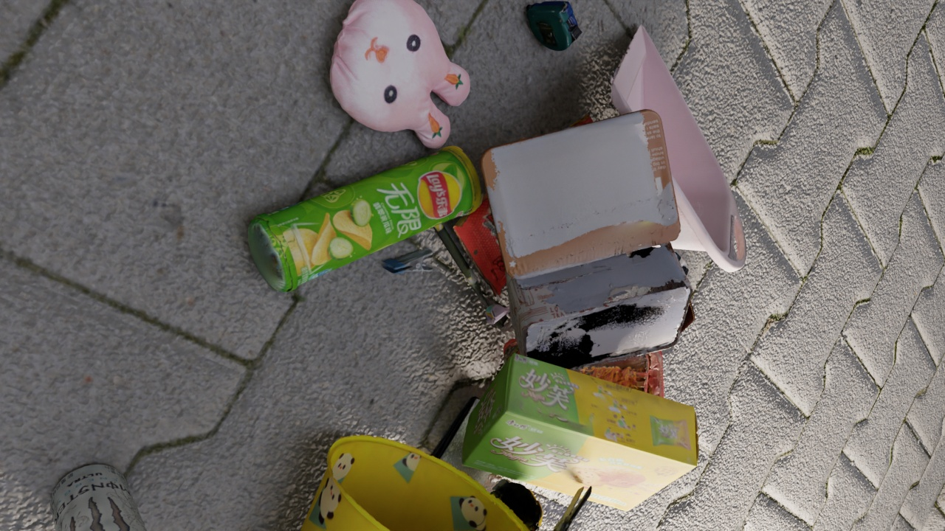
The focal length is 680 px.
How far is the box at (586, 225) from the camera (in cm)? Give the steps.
Edges: (569, 129), (614, 360)
True size across the view ≈ 23.7 cm
Apparent size = √((614 - 569)² + (360 - 129)²) = 235 px
Depth = focal length × true size / apparent size = 680 × 23.7 / 235 = 68.6 cm
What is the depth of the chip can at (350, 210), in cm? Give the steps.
Edges: (252, 260), (479, 179)
True size across the view ≈ 22.4 cm
Apparent size = √((479 - 252)² + (260 - 179)²) = 241 px
Depth = focal length × true size / apparent size = 680 × 22.4 / 241 = 63.2 cm
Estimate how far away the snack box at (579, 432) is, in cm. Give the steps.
Edges: (475, 407), (692, 468)
True size across the view ≈ 24.4 cm
Apparent size = √((692 - 475)² + (468 - 407)²) = 225 px
Depth = focal length × true size / apparent size = 680 × 24.4 / 225 = 73.7 cm
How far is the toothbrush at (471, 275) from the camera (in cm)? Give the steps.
Edges: (445, 224), (503, 325)
True size across the view ≈ 13.1 cm
Apparent size = √((503 - 445)² + (325 - 224)²) = 116 px
Depth = focal length × true size / apparent size = 680 × 13.1 / 116 = 76.8 cm
